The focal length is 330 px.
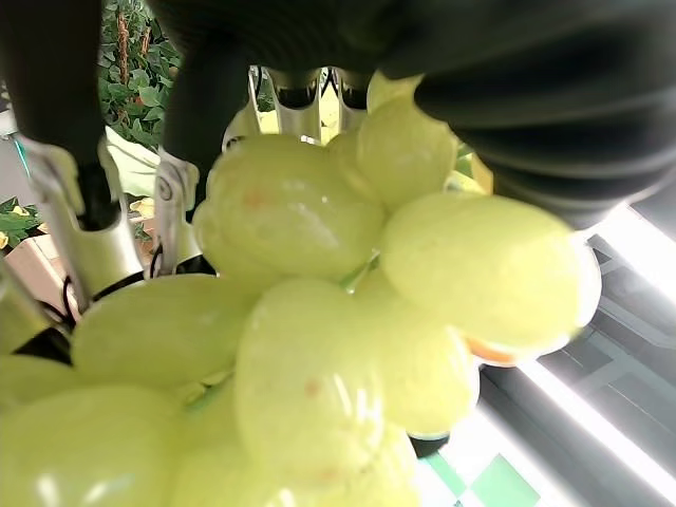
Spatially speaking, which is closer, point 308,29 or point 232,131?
point 308,29

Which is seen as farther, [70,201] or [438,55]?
[70,201]

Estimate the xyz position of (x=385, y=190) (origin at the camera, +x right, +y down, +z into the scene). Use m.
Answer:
(0.007, -0.015, 0.061)

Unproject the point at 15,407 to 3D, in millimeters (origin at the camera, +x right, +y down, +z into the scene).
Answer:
(-47, 19, 46)

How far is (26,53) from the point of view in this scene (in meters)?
0.070

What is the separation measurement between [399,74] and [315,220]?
27 mm

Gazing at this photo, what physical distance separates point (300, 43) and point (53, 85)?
0.060m

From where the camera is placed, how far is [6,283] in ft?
0.284

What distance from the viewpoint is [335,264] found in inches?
2.33

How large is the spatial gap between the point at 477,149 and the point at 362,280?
3.2cm

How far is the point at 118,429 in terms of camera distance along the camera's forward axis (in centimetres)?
4.7

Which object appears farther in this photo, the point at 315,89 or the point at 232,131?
the point at 315,89

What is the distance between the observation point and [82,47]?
0.246 ft

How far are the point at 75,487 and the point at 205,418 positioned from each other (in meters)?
0.018

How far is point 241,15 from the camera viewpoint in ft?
0.265

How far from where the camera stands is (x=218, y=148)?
0.362ft

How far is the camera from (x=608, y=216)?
0.197ft
